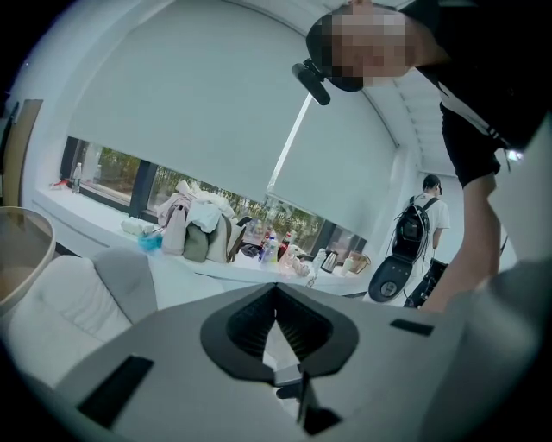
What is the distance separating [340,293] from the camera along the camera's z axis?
136.4 centimetres

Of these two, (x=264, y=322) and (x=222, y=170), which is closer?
(x=264, y=322)

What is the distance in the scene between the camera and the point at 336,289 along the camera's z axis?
1.296m

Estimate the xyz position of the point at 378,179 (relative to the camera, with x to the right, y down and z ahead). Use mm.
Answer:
(1407, -552, 1475)

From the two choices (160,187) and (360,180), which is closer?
(160,187)

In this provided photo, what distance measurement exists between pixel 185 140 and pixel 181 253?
63.7cm

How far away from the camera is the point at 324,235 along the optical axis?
1.374 m

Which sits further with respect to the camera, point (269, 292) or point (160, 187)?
point (160, 187)

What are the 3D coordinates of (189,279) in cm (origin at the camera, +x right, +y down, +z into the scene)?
(-41.4, 28.4, 52.7)

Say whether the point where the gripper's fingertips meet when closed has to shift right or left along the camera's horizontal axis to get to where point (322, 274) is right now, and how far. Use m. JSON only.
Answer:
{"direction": "right", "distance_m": 0.435}

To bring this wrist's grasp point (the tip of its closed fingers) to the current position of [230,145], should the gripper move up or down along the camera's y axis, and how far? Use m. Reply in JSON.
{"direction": "up", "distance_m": 0.515}

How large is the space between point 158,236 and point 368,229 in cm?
220.3

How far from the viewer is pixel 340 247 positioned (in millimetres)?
1597

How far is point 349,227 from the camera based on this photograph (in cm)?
140.6

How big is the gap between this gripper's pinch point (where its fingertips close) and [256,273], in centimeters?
74.5

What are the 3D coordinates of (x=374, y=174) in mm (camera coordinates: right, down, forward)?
(1298, -595, 1414)

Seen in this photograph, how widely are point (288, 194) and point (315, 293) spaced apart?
0.928m

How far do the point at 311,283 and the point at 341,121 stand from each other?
5.103 ft

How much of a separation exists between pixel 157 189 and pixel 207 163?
0.460 m

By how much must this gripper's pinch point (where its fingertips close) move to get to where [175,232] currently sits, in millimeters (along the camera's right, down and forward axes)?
(-471, 5, 405)

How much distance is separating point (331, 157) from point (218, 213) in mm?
1058

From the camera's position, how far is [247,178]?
31.93 inches

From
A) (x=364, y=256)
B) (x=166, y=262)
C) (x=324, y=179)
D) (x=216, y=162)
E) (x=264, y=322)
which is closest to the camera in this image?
(x=264, y=322)

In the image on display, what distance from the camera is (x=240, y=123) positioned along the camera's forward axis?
0.699 metres

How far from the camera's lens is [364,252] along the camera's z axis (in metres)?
1.728

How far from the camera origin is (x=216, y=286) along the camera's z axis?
23.45 inches

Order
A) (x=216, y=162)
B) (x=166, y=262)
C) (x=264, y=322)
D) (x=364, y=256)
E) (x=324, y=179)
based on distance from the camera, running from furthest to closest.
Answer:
(x=364, y=256), (x=324, y=179), (x=216, y=162), (x=166, y=262), (x=264, y=322)
